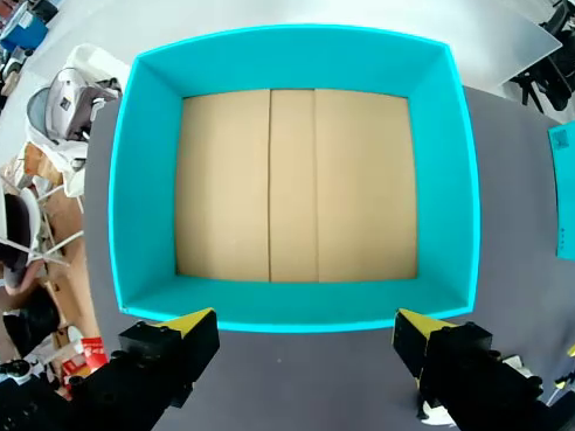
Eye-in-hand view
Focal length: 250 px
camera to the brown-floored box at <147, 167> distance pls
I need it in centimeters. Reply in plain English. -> The depth of the brown-floored box at <147, 167> is 27.5 cm.
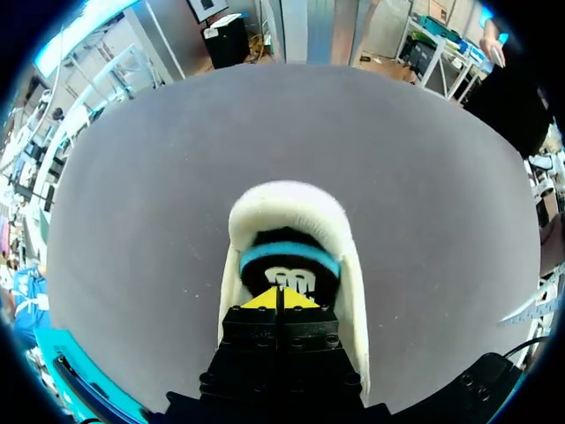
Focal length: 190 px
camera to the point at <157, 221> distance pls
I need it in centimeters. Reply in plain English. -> The depth of the point at <157, 221> is 19.5 cm.
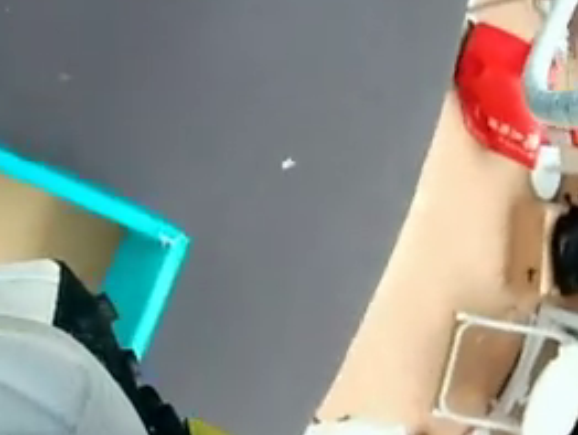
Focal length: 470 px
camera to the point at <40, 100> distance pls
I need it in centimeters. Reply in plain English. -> The depth of the point at <40, 100> is 29.2 cm.
